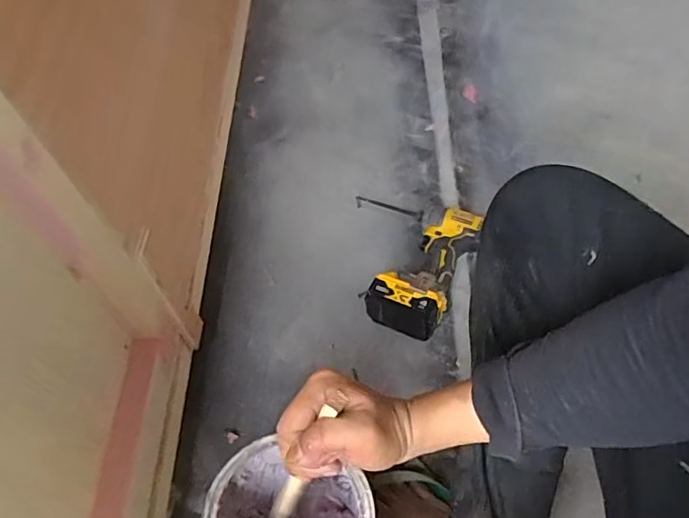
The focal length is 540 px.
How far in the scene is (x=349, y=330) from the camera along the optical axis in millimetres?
862

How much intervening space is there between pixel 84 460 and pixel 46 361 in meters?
0.115

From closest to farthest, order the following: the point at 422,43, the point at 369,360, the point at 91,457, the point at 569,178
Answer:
the point at 569,178 < the point at 91,457 < the point at 369,360 < the point at 422,43

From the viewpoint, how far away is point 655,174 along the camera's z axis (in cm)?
94.1

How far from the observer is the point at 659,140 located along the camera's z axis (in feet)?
3.318

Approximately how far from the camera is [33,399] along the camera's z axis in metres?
0.547

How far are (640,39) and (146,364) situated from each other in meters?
1.218

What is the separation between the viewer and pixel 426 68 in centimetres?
125.1

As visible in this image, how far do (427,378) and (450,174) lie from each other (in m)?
0.426

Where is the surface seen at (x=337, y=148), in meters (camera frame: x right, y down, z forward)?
(-0.008, -0.259, 1.309)

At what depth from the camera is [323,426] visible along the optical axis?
0.378 meters

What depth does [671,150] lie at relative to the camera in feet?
3.249

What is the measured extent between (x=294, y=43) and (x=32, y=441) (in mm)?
1051

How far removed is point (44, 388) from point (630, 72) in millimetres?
1185

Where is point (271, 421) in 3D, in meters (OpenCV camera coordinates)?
(-0.101, 0.237, 0.797)

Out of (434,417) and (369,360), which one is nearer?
(434,417)

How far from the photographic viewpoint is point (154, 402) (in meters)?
0.717

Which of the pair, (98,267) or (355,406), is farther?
(98,267)

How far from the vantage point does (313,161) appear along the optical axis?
1.066 m

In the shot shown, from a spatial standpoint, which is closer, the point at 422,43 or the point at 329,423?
the point at 329,423

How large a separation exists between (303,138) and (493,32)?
506 mm

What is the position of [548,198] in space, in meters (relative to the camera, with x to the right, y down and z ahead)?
(0.192, -0.056, 0.489)

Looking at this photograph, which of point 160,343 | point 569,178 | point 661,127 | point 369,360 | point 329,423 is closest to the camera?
point 329,423
